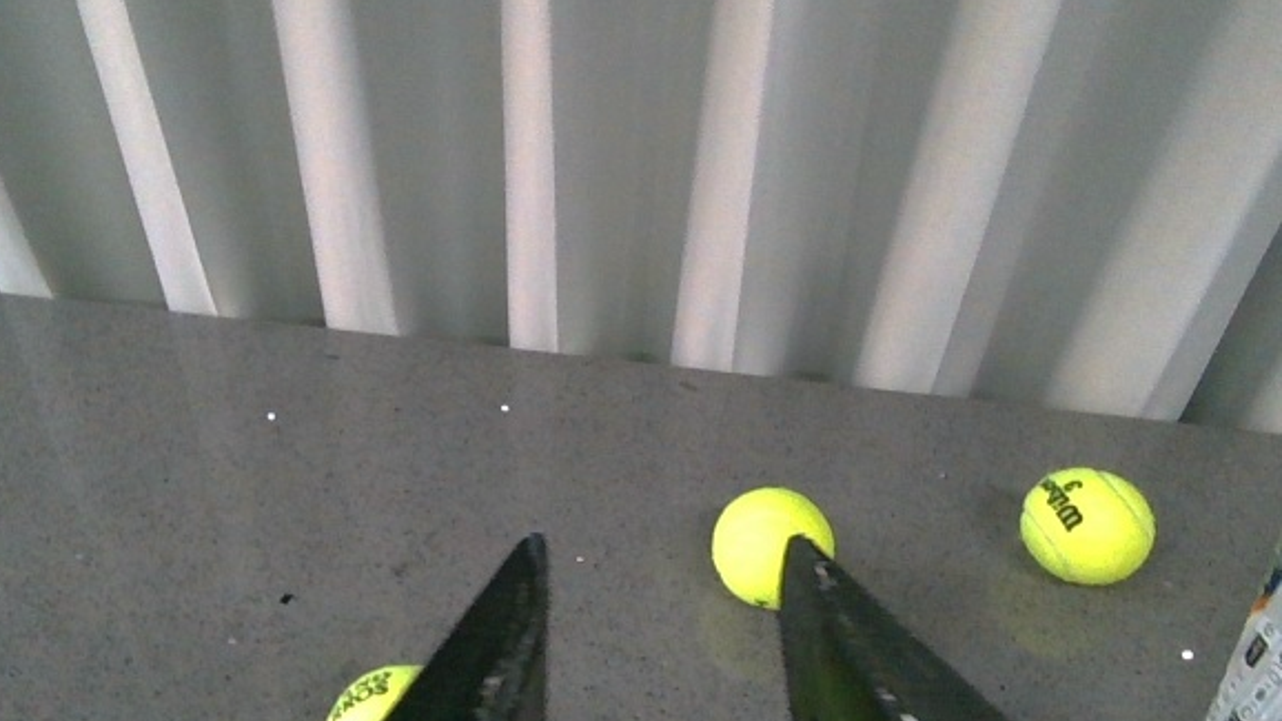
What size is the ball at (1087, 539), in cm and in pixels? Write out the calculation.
True size ≈ 6.6 cm
Edges: (1087, 469), (1087, 584)
Size in the image = 584 - 469 = 115 px
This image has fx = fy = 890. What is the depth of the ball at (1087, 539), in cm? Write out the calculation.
Depth = focal length × true size / size in the image = 890 × 6.6 / 115 = 51.1 cm
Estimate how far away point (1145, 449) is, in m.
0.645
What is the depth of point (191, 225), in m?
0.691
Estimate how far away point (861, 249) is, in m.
0.634
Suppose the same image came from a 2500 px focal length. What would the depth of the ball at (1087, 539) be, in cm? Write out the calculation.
Depth = focal length × true size / size in the image = 2500 × 6.6 / 115 = 143.5 cm
